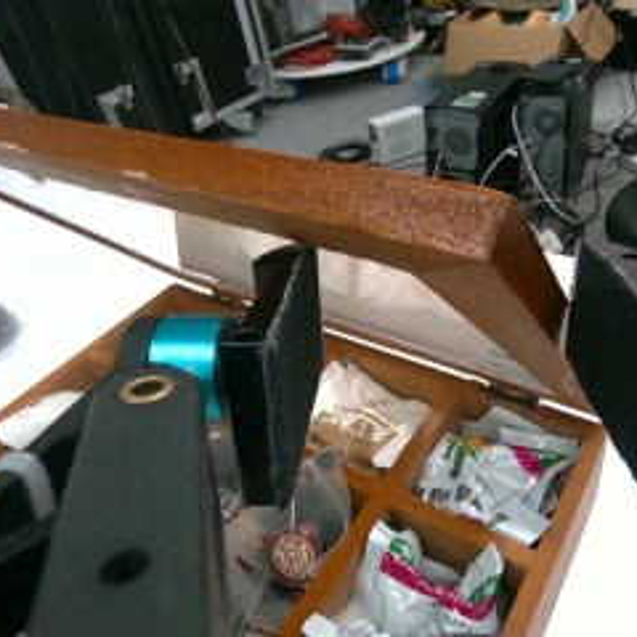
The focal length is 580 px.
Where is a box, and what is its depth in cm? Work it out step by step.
Position in the image: (492, 33)
Edges: (447, 43), (613, 27)
Span in pixels = sqrt((613 - 447)**2 + (43 - 27)**2) = 167 px
Real span ~ 66.6 cm
Depth = focal length * real span / span in pixels = 580 * 66.6 / 167 = 231.3 cm
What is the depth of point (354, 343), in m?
0.28
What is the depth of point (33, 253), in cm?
50.0
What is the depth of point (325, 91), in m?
2.79
